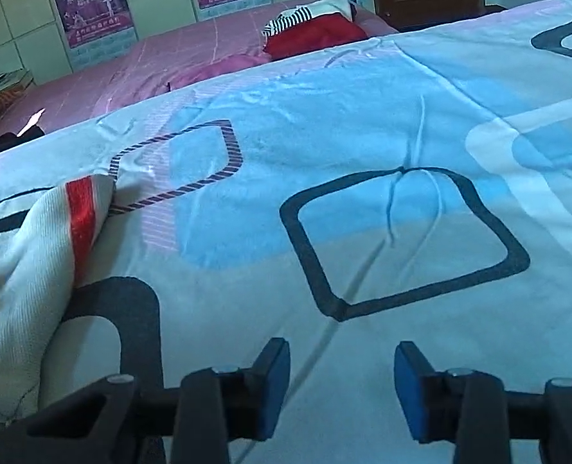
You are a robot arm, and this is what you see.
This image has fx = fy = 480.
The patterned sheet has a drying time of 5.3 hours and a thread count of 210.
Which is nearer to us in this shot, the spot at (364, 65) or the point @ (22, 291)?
The point @ (22, 291)
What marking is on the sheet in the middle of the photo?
There is a dark outline of a four-sided shape with rounded corners.
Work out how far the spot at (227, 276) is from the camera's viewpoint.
242 mm
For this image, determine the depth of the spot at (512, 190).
244 mm
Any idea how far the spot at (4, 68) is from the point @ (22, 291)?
2669 mm
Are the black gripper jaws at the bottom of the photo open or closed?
Open
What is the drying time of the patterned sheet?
The patterned sheet has a drying time of 5.3 hours.
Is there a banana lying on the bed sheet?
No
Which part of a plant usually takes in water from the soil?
The roots
